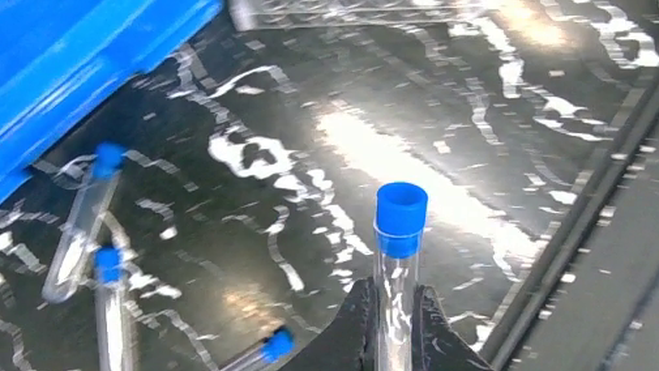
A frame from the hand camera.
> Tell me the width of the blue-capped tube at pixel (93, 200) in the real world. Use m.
0.016 m.
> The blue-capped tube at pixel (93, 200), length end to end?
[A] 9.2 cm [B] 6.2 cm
A
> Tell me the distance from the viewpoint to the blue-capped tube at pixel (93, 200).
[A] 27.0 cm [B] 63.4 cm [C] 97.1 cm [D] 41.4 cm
A
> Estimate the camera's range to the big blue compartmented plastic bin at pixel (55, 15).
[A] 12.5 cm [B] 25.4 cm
B
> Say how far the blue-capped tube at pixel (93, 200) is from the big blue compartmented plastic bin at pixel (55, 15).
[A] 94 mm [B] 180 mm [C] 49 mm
A
